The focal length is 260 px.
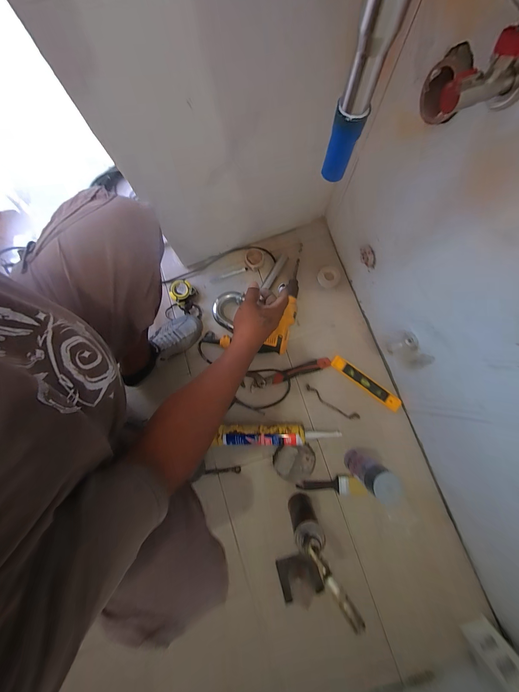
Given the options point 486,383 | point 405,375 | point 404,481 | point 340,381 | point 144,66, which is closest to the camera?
point 144,66

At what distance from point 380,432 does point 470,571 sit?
443 millimetres

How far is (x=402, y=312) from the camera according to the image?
1.980 feet

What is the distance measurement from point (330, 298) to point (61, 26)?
0.73m

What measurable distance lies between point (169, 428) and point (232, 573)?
684 millimetres

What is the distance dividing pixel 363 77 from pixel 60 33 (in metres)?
0.35

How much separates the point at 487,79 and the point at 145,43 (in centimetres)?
39.9

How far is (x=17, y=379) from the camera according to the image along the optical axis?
8.33 inches

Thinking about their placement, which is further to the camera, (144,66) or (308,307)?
(308,307)

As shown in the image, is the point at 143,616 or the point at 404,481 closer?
the point at 143,616

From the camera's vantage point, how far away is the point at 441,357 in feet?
1.77

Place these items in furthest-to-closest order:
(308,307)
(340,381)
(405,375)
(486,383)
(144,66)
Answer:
1. (308,307)
2. (340,381)
3. (405,375)
4. (486,383)
5. (144,66)

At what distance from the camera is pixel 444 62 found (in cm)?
32.4

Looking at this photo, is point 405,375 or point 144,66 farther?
point 405,375

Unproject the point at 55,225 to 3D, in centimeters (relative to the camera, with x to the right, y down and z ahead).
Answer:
(-32.5, -19.5, 41.1)

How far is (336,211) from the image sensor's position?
72.9 cm

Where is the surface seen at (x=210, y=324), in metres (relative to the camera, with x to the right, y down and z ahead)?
(-0.152, -0.067, 0.799)

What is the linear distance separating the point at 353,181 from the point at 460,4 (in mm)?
321

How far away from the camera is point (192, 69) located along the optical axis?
35.1 cm

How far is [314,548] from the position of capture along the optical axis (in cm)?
52.4

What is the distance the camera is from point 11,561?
0.545 ft

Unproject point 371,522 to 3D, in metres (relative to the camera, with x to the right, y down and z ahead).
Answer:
(0.360, 0.564, 0.834)

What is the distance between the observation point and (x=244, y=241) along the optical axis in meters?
0.82
